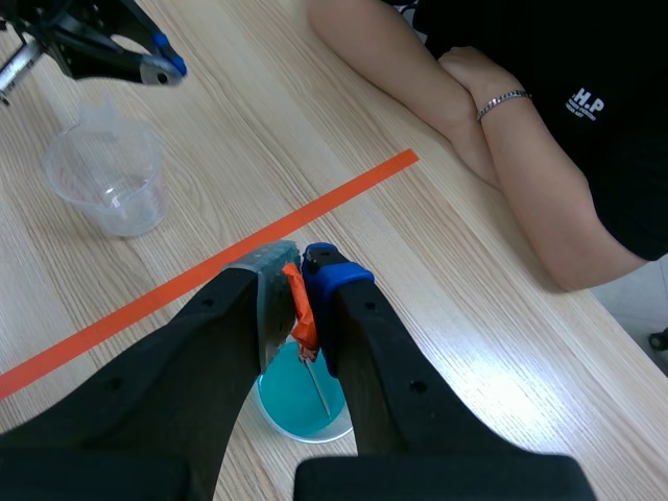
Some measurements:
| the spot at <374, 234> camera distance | 18.2 inches |
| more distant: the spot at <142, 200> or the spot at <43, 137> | the spot at <43, 137> |
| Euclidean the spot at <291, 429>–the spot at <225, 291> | 11.8 inches |
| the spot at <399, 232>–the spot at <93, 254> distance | 12.7 inches |
